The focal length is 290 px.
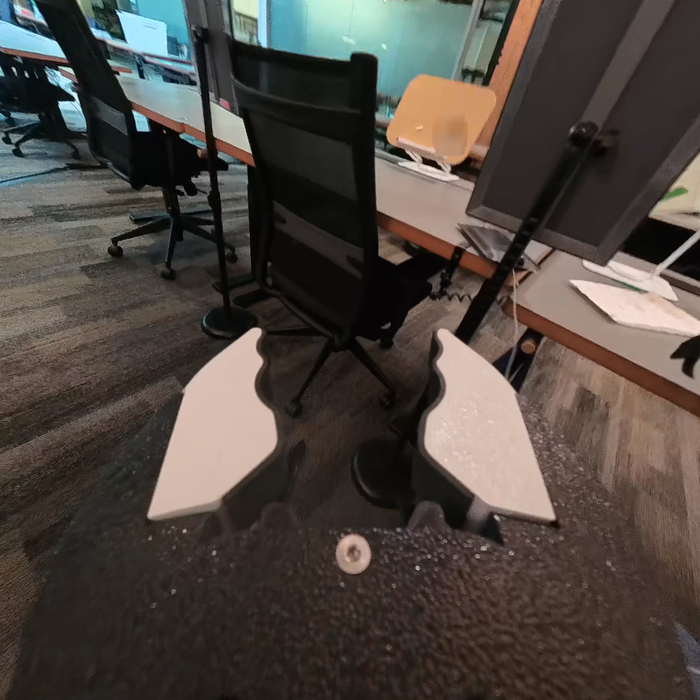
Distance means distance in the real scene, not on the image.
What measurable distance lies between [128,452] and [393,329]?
0.884 m

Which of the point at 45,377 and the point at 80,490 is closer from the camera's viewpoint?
the point at 80,490

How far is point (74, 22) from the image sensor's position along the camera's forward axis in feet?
3.192

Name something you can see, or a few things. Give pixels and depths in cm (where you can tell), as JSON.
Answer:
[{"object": "white paper sheet", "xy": [640, 310], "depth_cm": 62.2}, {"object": "grey table", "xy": [568, 295], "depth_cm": 63.2}, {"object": "wooden book stand", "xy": [439, 117]}, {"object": "monitor", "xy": [606, 113], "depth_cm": 36.8}, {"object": "black office chair", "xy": [314, 189], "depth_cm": 69.5}]

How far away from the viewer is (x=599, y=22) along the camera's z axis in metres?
0.344

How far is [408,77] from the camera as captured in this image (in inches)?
162.90

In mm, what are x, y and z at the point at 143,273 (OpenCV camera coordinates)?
(-1109, -410, 1575)

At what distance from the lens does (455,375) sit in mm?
97

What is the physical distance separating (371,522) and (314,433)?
1.114 ft

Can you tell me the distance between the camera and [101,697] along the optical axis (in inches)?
1.43

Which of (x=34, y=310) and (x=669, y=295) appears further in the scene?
(x=34, y=310)

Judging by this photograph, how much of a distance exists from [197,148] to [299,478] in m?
1.614

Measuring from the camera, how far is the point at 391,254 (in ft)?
7.592

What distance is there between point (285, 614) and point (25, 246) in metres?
2.362

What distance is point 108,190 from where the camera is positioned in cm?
227.8

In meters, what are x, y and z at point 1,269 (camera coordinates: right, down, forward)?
(-1.655, -0.382, 1.395)

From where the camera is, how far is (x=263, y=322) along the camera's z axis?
1.454 m

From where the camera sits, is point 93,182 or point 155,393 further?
point 93,182
